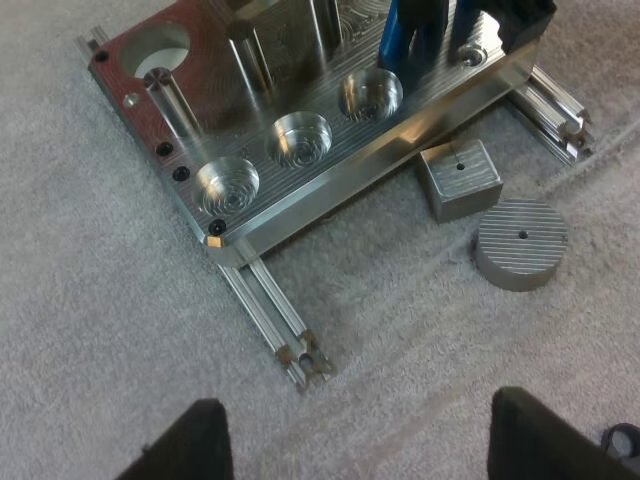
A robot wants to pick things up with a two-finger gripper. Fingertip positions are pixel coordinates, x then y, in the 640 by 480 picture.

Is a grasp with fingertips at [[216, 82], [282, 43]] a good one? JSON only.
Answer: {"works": true}

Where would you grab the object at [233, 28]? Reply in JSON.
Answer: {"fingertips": [[223, 76], [282, 56]]}

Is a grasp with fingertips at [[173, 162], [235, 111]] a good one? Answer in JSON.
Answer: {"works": false, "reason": "misses"}

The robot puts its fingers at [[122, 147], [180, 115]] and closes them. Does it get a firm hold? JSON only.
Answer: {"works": false, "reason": "finger_hits_object"}

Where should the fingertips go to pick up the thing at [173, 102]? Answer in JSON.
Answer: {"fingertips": [[147, 127], [204, 96]]}

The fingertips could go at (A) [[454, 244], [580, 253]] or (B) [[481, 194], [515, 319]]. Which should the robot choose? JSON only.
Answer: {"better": "A", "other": "blocked"}

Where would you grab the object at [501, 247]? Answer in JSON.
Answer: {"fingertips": [[459, 233], [577, 270]]}

